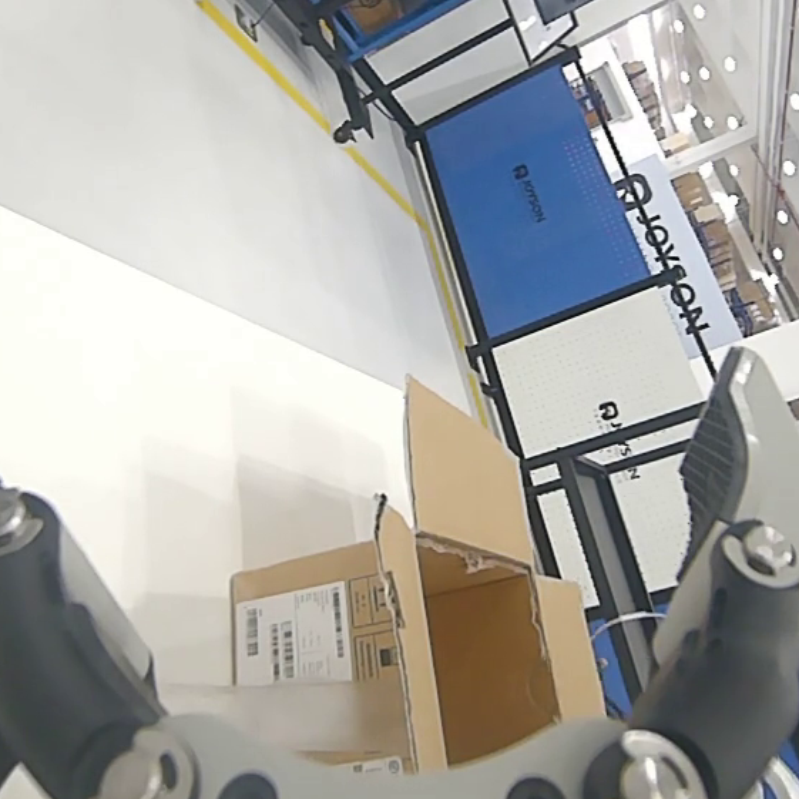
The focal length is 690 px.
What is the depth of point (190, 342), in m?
0.595
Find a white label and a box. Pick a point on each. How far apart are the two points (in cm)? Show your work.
White label: pixel (286, 637), depth: about 47.6 cm
Box: pixel (452, 653), depth: about 71.7 cm
Difference in the image plane: about 18.5 cm
Depth difference = 71.7 - 47.6 = 24.1 cm
Total distance = sqrt(difference in the image plane^2 + depth difference^2) = sqrt(18.5^2 + 24.1^2) = 30.4 cm
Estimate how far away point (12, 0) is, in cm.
152.4
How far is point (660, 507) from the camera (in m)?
3.255
